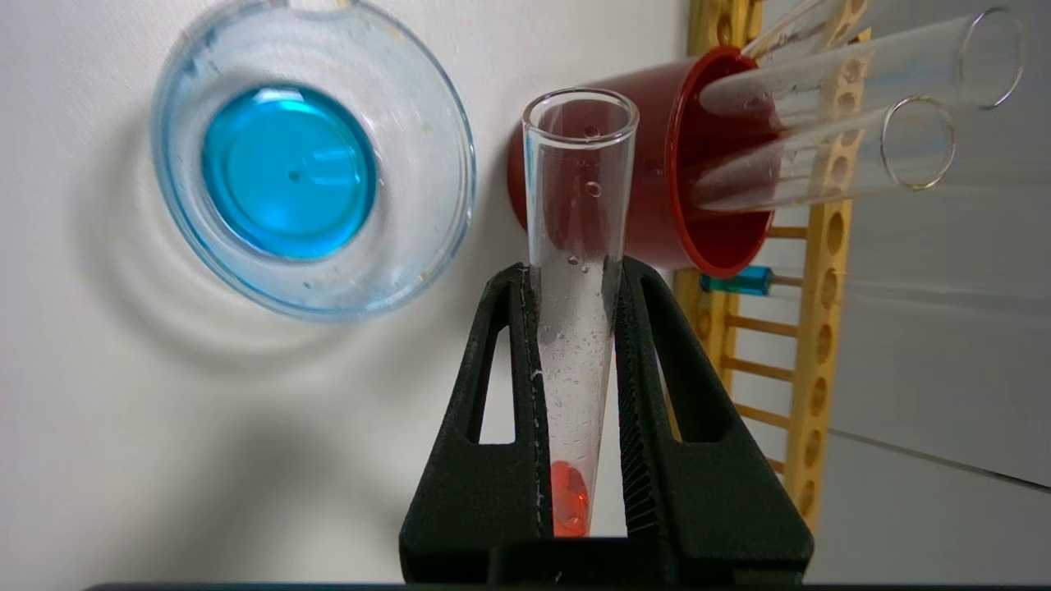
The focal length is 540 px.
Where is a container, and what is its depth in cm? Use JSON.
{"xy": [312, 155], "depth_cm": 17.8}
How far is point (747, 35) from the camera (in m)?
0.333
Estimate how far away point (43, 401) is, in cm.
13.9
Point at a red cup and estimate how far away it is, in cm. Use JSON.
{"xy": [658, 198], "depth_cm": 17.5}
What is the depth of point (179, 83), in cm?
15.1
